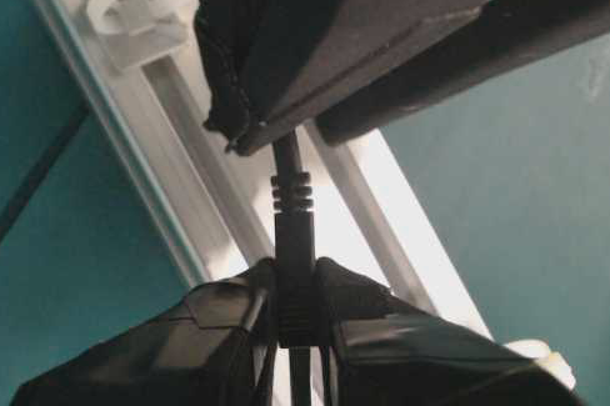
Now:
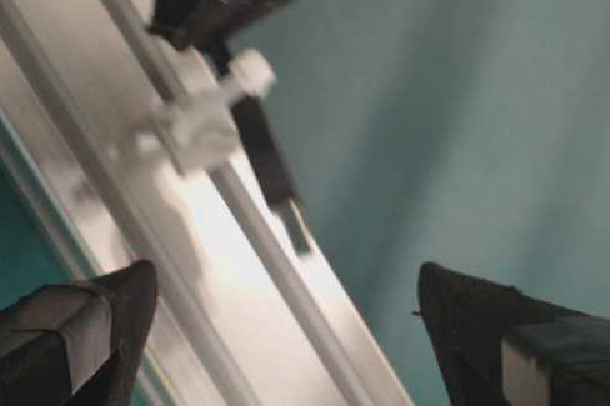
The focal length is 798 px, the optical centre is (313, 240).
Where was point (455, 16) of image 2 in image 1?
out of view
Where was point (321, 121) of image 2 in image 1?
[575, 308]
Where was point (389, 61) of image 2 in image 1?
out of view
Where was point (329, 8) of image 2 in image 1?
[586, 169]
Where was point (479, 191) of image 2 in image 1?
out of view
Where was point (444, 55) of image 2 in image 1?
out of view
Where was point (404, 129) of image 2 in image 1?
out of view
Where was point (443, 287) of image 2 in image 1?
on the gripper
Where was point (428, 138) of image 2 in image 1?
out of view
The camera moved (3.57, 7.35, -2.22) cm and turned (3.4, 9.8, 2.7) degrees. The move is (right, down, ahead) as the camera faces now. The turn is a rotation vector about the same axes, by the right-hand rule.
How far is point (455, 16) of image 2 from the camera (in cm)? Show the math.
Match in image 1: out of view, so can't triangulate
Depth ≈ 31.2 cm
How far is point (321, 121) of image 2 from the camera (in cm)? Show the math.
Match in image 1: (575, 308)
Lens distortion: small
Without the rotation = (575, 308) rotated by (-3.4, -9.8, -2.7) degrees = (436, 343)
Disparity in y = 343 - 121 = 222 px
Pixels from centre = 343 - 240 = 103 px
Depth = (focal length × move down - pixels from centre × move ahead) / disparity = (798 × 7.35 - 103 × (-2.22)) / 222 = (5865.3 - (-228.66)) / 222 = 6093.96 / 222 = 27.5 cm
